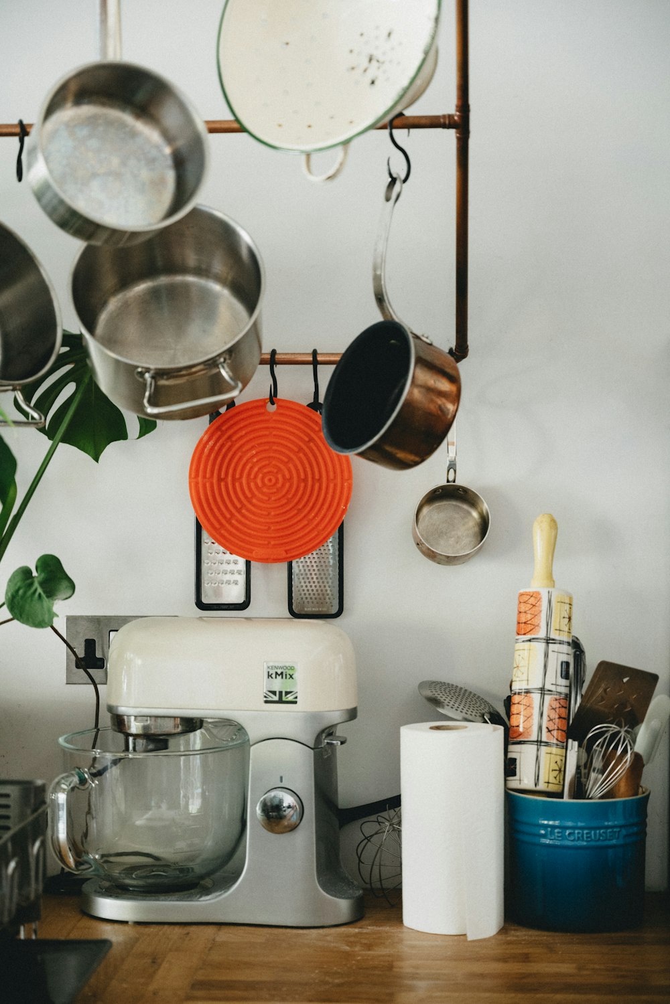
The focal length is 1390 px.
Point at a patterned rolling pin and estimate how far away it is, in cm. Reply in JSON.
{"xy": [541, 674], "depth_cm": 156.9}
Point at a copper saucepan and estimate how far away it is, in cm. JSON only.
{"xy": [390, 381], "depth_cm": 147.4}
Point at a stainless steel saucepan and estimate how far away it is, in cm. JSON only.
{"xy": [172, 316], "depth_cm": 151.6}
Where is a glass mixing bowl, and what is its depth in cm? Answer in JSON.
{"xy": [150, 804], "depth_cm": 152.5}
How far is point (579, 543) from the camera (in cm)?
171.6
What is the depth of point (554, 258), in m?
1.753
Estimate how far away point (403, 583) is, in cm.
172.4
